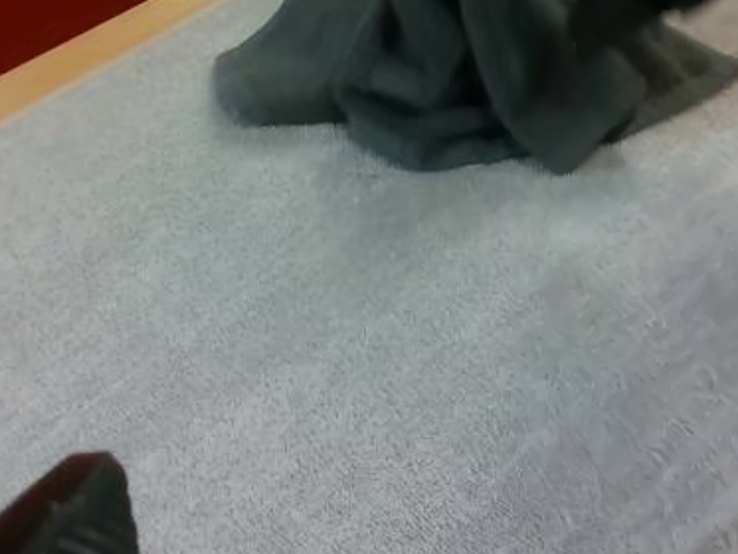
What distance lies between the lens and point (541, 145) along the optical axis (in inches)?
25.51

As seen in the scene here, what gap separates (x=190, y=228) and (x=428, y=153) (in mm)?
135

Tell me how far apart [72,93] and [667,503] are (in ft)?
1.34

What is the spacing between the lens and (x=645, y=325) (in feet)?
1.92

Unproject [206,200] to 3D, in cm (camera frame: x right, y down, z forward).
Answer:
(-8.7, -4.1, 65.1)

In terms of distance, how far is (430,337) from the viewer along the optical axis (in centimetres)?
58.8

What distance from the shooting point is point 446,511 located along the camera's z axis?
527 millimetres

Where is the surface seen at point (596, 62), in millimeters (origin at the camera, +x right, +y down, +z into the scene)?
(122, -116, 641)

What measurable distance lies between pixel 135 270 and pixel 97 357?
0.06m

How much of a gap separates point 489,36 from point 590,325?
155 millimetres

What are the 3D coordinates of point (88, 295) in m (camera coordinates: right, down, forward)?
(-0.141, 0.009, 0.613)

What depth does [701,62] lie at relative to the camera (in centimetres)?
69.7

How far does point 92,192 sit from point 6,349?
10.6 cm

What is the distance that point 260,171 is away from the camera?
66.4 cm

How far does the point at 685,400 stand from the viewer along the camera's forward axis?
558 millimetres

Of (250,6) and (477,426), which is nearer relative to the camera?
(477,426)

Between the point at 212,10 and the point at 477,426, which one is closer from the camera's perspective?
the point at 477,426

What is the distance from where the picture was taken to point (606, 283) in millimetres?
604

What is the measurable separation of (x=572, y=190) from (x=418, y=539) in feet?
0.72

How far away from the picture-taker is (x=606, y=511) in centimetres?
52.4
